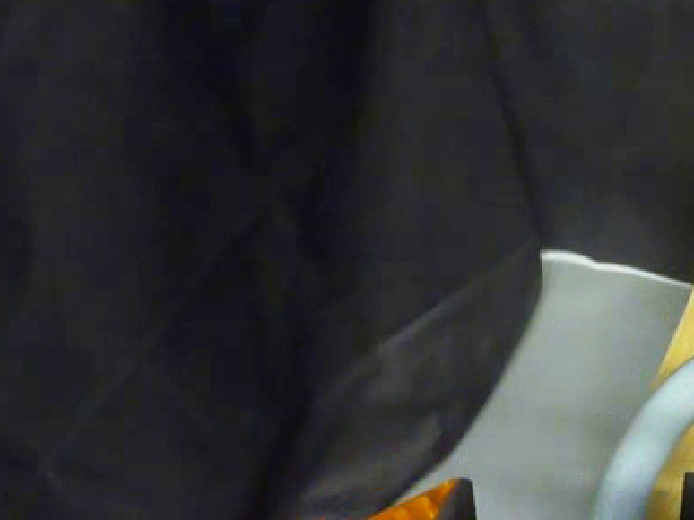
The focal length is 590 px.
<question>How far back from the lens is the spot at pixel x=538, y=363, in centimetres? Return JSON.</question>
<answer>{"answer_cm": 76.4}</answer>
<question>Which is further off, the spot at pixel x=323, y=199 or the spot at pixel x=363, y=474? Return JSON.</question>
<answer>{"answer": "spot at pixel x=363, y=474"}</answer>
<question>How far apart are the spot at pixel x=251, y=110 and the spot at pixel x=144, y=273 in real space, point to point, in centimetres? Return JSON.</question>
<answer>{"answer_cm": 16.1}</answer>
<question>Give me the range from the camera to the spot at pixel x=251, y=110. Report lengths in centimetres. Return JSON.</question>
<answer>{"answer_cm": 44.2}</answer>
<question>Need depth of the spot at pixel x=520, y=463 from the camera. Report lengths in centimetres. Return JSON.</question>
<answer>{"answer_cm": 69.0}</answer>
<question>In this photo, does the spot at pixel x=391, y=341 lie less than 90 centimeters from the point the shot was taken from? Return JSON.</question>
<answer>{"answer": true}</answer>
